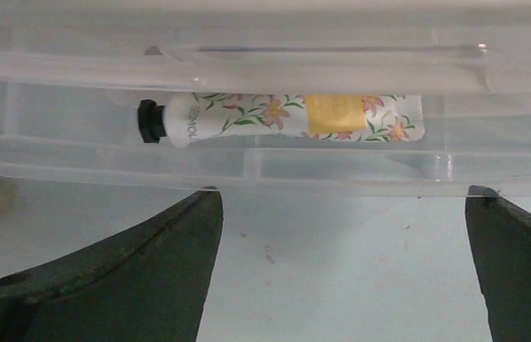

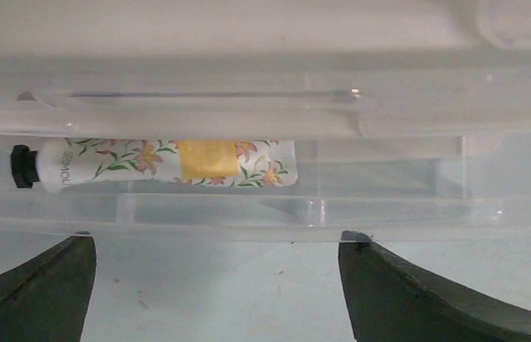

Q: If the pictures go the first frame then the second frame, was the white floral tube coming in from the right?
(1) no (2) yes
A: (2) yes
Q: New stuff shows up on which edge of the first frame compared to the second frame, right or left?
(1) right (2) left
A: (2) left
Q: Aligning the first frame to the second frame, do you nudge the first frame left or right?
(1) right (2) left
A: (2) left
